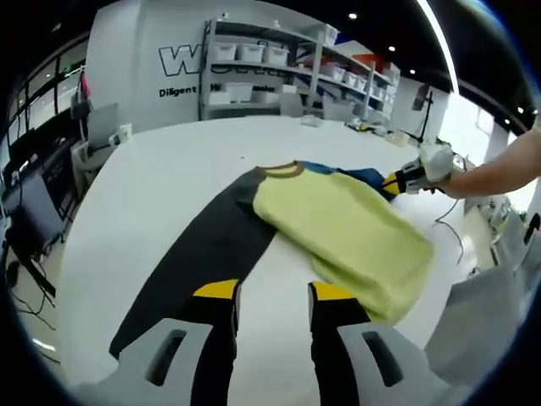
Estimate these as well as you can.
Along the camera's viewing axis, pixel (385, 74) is 3288 mm out.
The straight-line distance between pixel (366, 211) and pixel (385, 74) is 5480 mm.
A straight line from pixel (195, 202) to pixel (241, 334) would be 247 mm long.
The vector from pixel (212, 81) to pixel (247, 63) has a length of 707 mm.
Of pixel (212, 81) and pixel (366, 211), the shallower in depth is pixel (366, 211).
